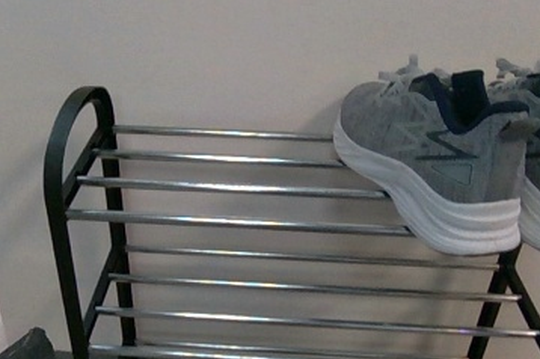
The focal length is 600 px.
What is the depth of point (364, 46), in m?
0.556
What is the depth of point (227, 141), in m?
0.613
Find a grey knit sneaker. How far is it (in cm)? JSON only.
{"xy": [442, 148], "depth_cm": 40.4}
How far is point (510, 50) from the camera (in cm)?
55.1
